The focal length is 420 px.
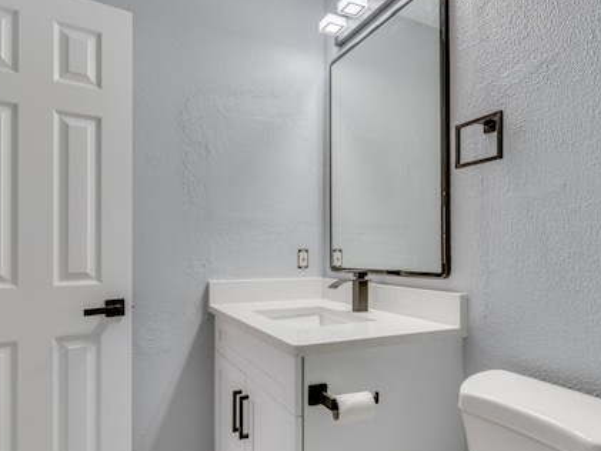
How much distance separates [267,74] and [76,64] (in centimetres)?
79

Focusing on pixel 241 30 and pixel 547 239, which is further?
pixel 241 30

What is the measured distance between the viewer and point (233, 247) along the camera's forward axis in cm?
188

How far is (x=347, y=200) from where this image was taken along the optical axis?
190 centimetres

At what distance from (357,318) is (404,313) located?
0.57 ft

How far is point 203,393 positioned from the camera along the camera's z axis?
1.78m

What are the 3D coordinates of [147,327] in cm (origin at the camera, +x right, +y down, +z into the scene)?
(-61, 41, 170)

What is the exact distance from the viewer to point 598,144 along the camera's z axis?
938 mm

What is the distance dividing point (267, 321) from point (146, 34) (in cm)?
127

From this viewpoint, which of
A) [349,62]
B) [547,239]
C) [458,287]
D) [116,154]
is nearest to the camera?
[547,239]

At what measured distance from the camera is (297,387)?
105 centimetres

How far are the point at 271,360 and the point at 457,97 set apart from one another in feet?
3.30

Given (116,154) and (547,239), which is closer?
(547,239)

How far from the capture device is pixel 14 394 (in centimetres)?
137

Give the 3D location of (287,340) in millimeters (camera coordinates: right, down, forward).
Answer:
(-32, 303, 1087)

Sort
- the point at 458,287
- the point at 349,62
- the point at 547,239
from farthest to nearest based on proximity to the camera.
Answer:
the point at 349,62
the point at 458,287
the point at 547,239

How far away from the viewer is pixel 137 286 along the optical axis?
1701 mm

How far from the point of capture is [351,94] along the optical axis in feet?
6.21

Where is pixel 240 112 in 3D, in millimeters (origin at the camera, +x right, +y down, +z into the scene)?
(-264, -502, 1931)

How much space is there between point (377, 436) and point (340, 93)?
146 cm

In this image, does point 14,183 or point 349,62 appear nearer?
point 14,183

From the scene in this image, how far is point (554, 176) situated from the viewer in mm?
1036

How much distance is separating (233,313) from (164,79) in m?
1.01
